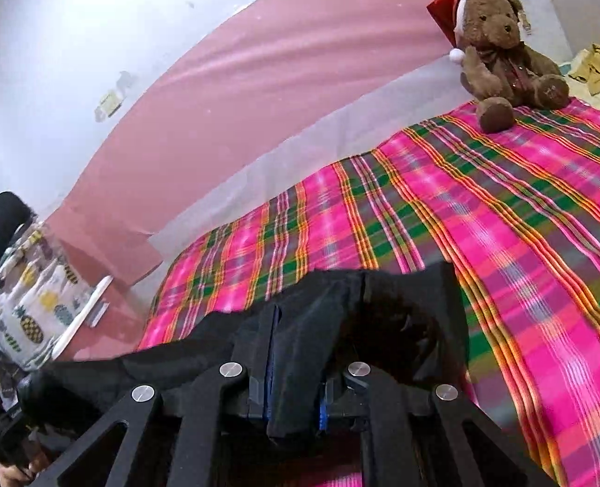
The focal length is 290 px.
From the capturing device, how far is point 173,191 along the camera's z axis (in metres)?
1.03

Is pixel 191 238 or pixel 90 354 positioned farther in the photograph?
pixel 191 238

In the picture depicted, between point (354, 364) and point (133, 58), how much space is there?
1135mm

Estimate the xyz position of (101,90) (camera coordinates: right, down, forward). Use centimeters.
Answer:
(-76.6, -59.8, 79.4)

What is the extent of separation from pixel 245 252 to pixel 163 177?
0.50 meters

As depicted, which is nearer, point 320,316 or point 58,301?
point 320,316

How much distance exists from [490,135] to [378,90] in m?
0.38

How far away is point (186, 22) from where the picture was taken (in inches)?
26.57

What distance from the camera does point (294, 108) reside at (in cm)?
83.9

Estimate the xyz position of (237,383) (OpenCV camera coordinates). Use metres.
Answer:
(-0.018, 0.041, 0.075)

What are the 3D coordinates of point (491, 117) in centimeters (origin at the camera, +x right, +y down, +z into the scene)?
(48.1, -31.3, 54.9)

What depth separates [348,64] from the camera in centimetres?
74.6

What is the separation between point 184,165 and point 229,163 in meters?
0.18

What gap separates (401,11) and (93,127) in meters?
1.21

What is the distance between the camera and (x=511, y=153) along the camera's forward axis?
1.592 ft

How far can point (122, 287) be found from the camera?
4.250ft

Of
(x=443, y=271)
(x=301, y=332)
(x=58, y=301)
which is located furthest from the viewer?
(x=58, y=301)

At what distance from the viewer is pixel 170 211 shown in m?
1.07

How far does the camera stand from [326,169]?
36.36 inches

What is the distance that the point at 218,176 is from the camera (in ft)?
3.23

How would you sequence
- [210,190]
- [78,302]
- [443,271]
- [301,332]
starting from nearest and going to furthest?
[301,332]
[443,271]
[78,302]
[210,190]

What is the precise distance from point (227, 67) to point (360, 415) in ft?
3.15

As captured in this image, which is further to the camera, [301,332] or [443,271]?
[443,271]
